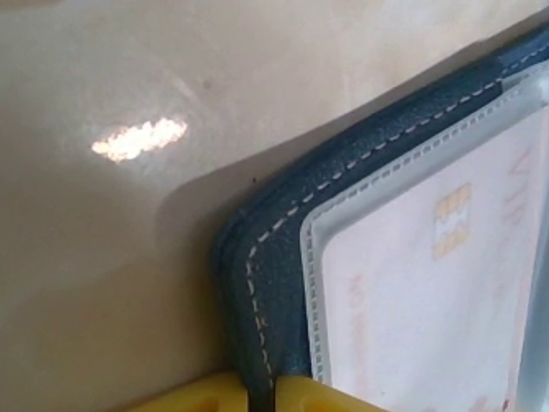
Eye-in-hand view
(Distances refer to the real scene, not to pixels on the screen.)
the spot at pixel <517, 176>–the spot at pixel <133, 240> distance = 74 mm
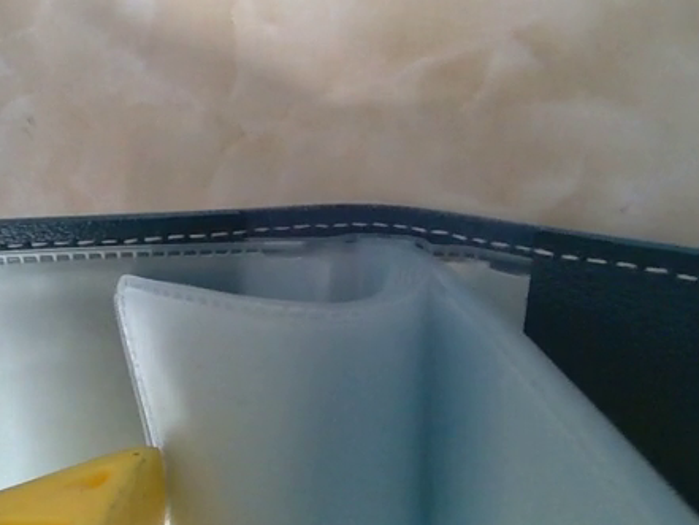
the spot at pixel <443, 54>–the spot at pixel <533, 165> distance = 19 mm
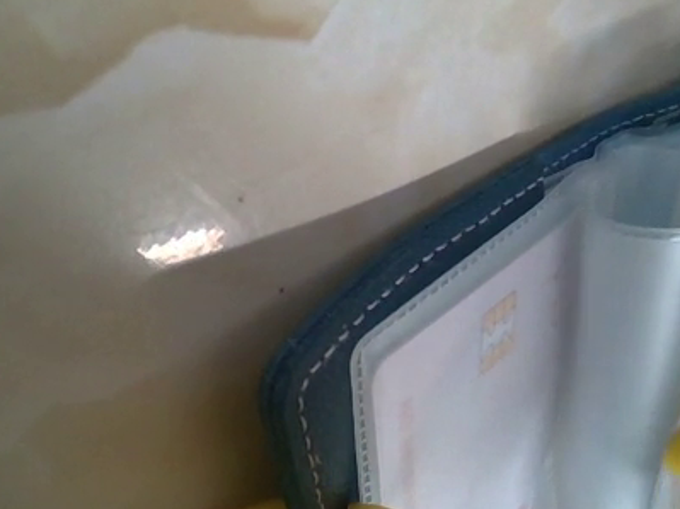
the spot at pixel <365, 360>–the spot at pixel <29, 388> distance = 38 mm
